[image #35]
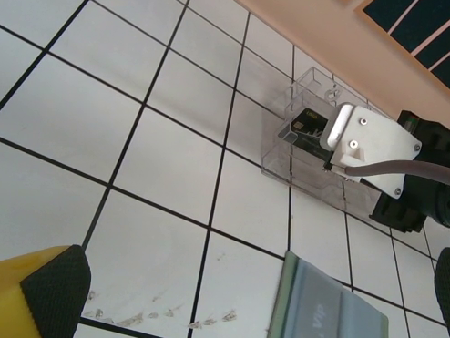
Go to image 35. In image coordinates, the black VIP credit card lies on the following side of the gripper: right.
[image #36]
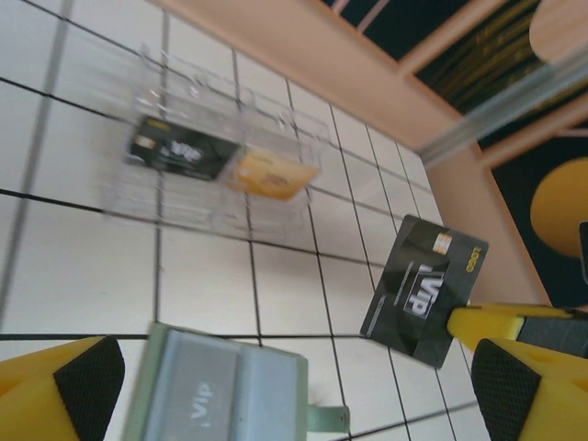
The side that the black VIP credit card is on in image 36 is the left.
